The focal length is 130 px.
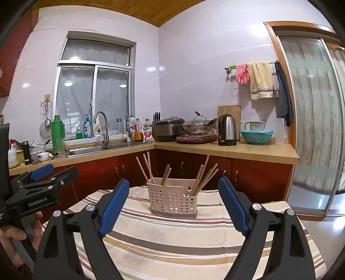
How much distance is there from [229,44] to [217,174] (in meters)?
1.383

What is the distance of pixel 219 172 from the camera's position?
0.796m

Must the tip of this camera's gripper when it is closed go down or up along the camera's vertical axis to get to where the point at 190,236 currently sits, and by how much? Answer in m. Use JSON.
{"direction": "down", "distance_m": 0.259}

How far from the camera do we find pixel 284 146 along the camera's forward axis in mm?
719

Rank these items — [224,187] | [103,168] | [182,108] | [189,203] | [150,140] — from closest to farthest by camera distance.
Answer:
[224,187]
[189,203]
[103,168]
[150,140]
[182,108]

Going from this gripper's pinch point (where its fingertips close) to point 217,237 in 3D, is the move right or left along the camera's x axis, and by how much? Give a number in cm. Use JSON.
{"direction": "right", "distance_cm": 13.8}

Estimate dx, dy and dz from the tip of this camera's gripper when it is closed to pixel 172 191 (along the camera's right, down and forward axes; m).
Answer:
(-0.004, 0.123, 0.310)

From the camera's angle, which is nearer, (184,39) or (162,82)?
(184,39)

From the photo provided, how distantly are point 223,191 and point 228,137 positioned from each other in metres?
0.867

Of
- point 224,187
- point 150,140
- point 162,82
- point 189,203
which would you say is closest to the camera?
point 224,187

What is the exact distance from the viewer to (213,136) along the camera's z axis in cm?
117.6

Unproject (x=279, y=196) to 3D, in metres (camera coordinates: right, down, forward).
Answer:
(0.603, 0.294, 0.529)

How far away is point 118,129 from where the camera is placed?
161.4 centimetres

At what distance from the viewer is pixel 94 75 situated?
1288 mm

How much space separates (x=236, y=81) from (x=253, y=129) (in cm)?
56.0

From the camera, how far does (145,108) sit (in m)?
1.786

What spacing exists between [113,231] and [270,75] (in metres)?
1.488

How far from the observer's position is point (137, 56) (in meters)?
1.587

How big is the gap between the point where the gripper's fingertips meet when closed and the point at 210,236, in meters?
0.351

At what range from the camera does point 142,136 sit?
58.48 inches

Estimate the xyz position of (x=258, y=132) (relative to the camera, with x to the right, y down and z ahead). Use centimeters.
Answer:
(61.6, -9.5, 81.5)

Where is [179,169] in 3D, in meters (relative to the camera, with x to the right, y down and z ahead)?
(0.050, 0.198, 1.056)

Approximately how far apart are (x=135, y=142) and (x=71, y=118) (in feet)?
3.003

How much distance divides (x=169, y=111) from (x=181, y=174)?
1.080m

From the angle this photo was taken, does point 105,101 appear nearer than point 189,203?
No

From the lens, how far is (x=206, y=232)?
36.3 cm

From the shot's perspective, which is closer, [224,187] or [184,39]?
[224,187]
